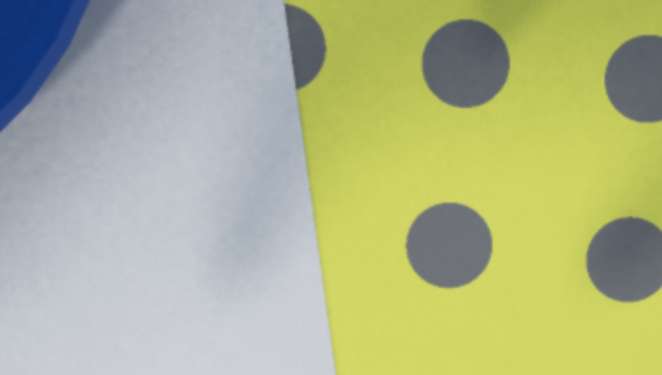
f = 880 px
Taking 10 centimeters as the threshold, is the surface at [648, 234] beyond it from the camera? (yes/no)
Yes.

Estimate the true distance between the surface at [648, 234] and the surface at [203, 347].
11.0 centimeters.

Estimate the camera's range to the surface at [509, 103].
20.5 centimeters.

